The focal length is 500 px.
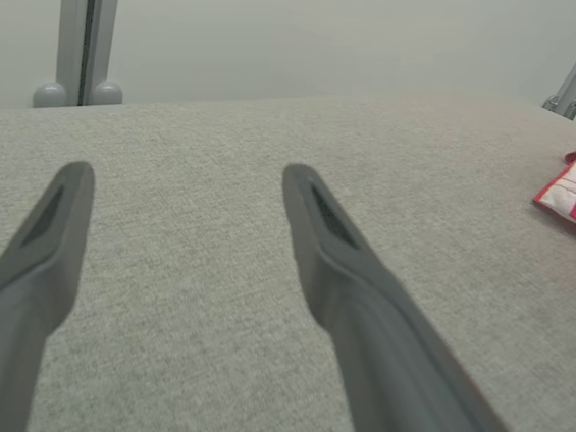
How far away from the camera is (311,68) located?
0.754m

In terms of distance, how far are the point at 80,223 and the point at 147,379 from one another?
0.281ft

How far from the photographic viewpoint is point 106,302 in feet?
0.570

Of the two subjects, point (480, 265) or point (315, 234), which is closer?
point (315, 234)

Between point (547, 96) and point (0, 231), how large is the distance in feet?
4.063

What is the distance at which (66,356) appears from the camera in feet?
0.507

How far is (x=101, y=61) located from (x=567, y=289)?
510 millimetres

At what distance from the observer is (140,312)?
0.573ft

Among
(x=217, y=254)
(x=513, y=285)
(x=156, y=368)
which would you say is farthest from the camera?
(x=513, y=285)

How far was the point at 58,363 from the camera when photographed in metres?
0.151

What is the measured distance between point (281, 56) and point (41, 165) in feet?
1.760

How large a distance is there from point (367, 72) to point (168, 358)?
0.735 meters

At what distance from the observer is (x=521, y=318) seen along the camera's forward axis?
22.9cm

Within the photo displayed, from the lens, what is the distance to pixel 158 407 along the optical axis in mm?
152

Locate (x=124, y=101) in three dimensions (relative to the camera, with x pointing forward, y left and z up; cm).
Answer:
(60.9, 20.7, 14.6)

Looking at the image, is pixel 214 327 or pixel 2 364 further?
pixel 214 327

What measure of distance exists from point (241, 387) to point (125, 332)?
0.135ft

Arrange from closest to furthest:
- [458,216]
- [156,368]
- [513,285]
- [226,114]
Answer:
[156,368] → [513,285] → [458,216] → [226,114]

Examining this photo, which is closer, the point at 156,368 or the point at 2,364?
the point at 2,364

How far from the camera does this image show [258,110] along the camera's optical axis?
1.082 ft

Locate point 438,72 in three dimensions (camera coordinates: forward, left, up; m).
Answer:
(0.923, -0.269, 0.259)

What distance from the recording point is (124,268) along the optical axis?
0.616ft

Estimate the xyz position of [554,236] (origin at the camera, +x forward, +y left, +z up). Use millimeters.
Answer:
(288, -137, -9)
